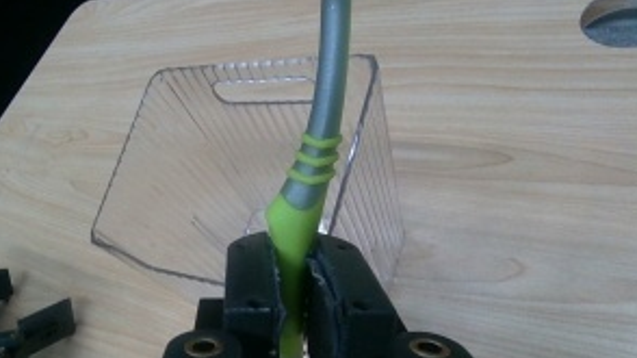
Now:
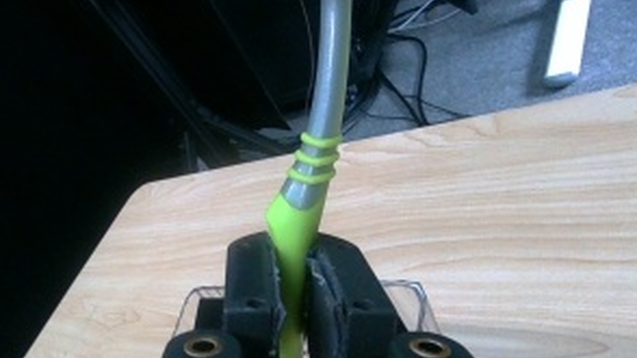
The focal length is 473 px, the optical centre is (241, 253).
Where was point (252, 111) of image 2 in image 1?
out of view
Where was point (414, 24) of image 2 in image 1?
out of view
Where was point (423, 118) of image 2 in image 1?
out of view
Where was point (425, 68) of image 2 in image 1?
out of view
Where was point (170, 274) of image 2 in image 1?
[118, 94]
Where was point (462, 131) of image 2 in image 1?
out of view
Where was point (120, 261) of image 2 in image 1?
[63, 81]
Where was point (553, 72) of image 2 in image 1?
out of view
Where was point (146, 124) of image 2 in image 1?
out of view
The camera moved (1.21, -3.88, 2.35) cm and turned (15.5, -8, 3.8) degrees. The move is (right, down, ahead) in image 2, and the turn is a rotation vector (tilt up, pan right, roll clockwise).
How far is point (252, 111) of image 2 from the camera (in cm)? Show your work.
Same point in image 1: out of view, so can't triangulate
Depth ≈ 148.5 cm
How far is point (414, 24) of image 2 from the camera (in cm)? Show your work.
Same point in image 1: out of view, so can't triangulate
Depth ≈ 174.1 cm
